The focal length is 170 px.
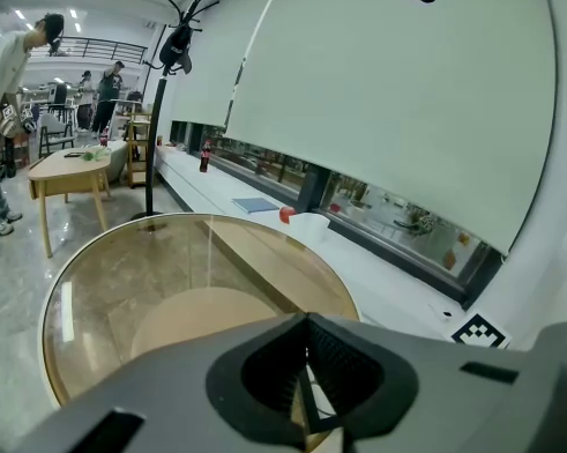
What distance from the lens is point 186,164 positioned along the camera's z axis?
1443 millimetres

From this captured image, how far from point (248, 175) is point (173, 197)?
0.92 metres

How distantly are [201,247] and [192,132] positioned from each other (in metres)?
1.84

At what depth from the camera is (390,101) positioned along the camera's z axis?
0.51 meters

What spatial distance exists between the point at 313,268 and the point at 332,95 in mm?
753

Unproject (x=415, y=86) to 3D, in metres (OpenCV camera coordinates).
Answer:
(0.477, -0.540, 0.437)

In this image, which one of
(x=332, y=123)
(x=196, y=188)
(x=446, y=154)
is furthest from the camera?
(x=196, y=188)

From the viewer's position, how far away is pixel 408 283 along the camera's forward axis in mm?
580

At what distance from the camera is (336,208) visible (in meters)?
0.97

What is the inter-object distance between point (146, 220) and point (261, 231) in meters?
0.34

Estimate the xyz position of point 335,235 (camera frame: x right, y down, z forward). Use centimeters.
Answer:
(25.5, 4.3, 83.3)

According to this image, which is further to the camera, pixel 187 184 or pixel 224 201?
pixel 187 184

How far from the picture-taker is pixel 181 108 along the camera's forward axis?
178.9cm

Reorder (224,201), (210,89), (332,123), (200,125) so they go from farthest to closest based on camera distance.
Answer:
(200,125), (210,89), (224,201), (332,123)

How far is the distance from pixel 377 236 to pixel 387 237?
0.06 meters

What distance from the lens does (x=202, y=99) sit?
142.3 cm

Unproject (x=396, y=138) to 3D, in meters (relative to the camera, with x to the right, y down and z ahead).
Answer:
(0.418, -0.340, 0.533)

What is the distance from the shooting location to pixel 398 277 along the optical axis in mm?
605

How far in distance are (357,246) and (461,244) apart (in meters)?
0.52

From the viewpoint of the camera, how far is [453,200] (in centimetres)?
44.0

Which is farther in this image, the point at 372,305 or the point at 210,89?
the point at 210,89

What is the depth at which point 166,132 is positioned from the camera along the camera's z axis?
2.20m

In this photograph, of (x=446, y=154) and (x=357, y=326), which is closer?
(x=357, y=326)
